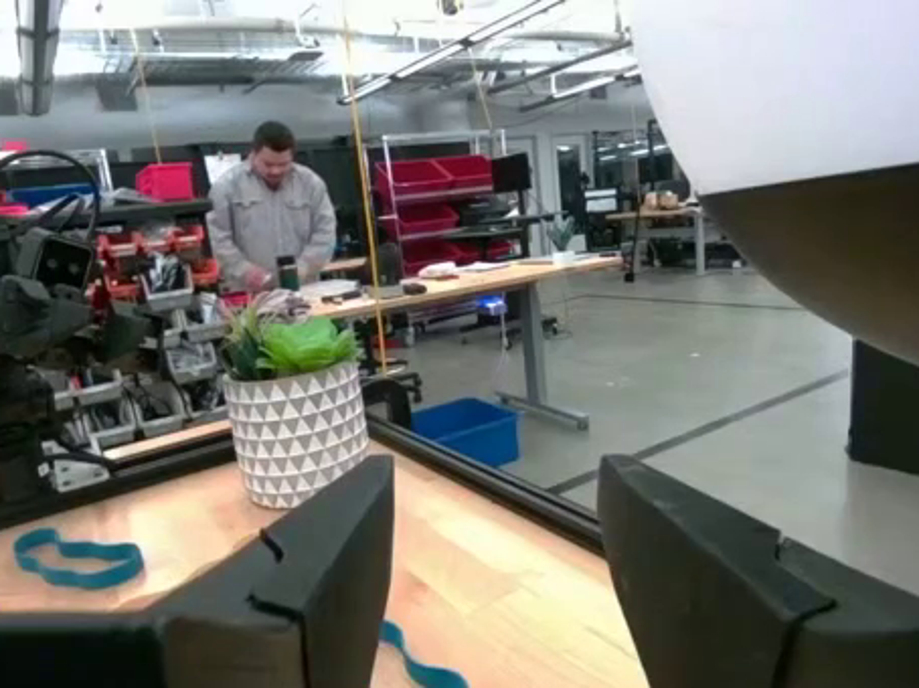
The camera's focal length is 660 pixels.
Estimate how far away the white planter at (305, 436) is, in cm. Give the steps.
Real size ≈ 12.0 cm
Opposite edges: (235, 445), (364, 429)
Size in the image = √((364 − 235)² + (445 − 429)²) = 130 px
Depth = focal length × real size / size in the image = 660 × 12.0 / 130 = 60.9 cm
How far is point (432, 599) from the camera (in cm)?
44.3
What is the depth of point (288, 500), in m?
0.606
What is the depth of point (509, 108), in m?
5.410
